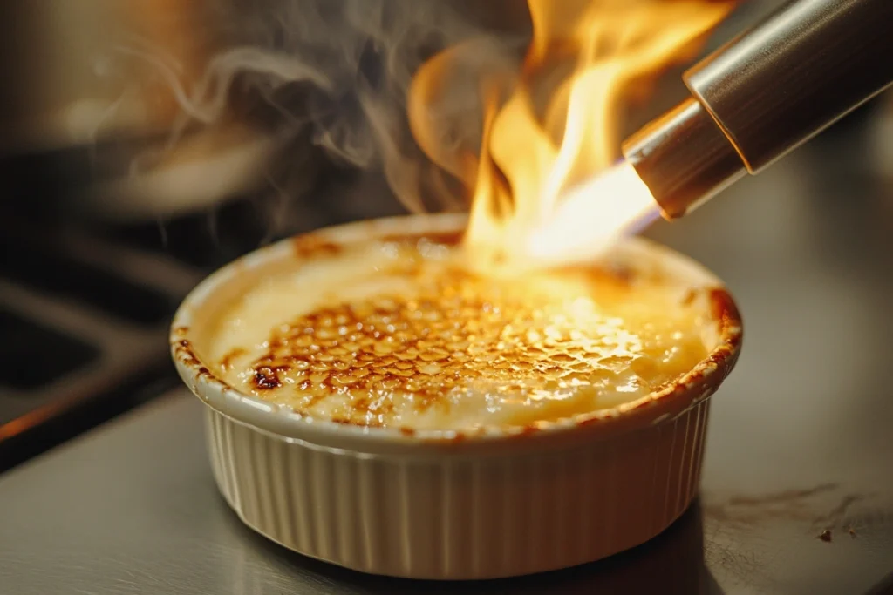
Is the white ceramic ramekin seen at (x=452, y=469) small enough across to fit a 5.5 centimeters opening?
no
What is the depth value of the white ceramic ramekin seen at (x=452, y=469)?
23.5 centimeters.
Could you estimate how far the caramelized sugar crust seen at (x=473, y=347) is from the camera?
27.2 centimeters.
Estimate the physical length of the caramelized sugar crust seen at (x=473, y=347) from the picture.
9.0 centimeters.
